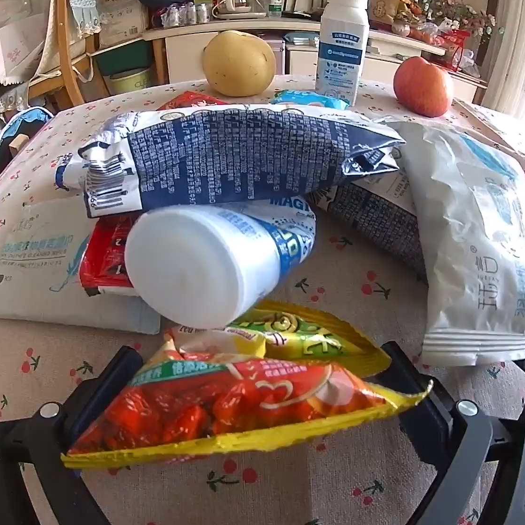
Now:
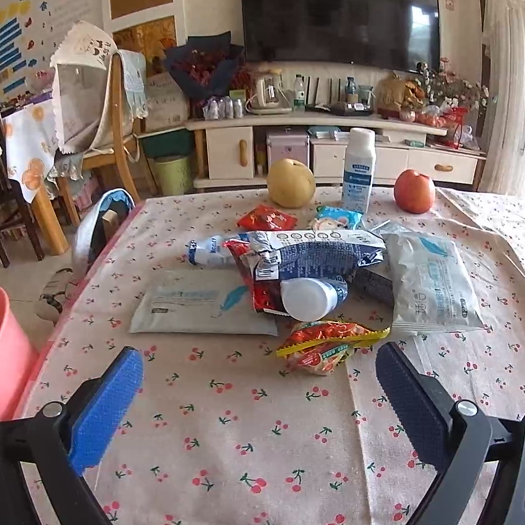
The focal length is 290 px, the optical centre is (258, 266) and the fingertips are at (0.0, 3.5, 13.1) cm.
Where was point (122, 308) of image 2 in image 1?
out of view
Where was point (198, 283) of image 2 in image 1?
[53, 224]
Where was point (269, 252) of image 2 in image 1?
[104, 146]
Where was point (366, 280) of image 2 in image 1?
[359, 207]
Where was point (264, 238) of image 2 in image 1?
[126, 122]
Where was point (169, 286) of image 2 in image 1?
[20, 233]
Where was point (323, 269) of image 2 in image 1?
[255, 181]
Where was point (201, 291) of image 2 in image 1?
[51, 238]
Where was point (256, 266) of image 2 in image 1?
[86, 184]
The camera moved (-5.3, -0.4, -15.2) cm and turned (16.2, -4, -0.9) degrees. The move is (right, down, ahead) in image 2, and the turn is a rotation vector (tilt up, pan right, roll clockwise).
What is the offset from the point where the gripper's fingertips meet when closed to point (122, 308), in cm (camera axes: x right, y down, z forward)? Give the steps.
Match in image 1: out of view, so can't triangulate
Estimated depth: about 30.0 cm
Right of the camera: about -15.4 cm
Down from the camera: about 4.7 cm
Offset = (right, down, depth) - fingertips = (-15.4, 4.7, 30.0) - (0.0, 3.5, 13.1) = (-15.4, 1.2, 16.9) cm
Would the fingertips close on that exact spot? no
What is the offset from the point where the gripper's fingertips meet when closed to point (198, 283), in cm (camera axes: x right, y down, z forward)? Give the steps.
Match in image 1: (53, 224)
Lens distortion: too large to triangulate
Estimated depth: about 30.6 cm
Right of the camera = (x - centre x) * depth / focal length = (198 - 258) * 30.6 / 290 = -6.3 cm
Down from the camera = (y - centre y) * depth / focal length = (283 - 266) * 30.6 / 290 = 1.8 cm
Offset = (right, down, depth) - fingertips = (-6.3, 1.8, 30.6) - (0.0, 3.5, 13.1) = (-6.3, -1.7, 17.5) cm
Would the fingertips close on that exact spot? no
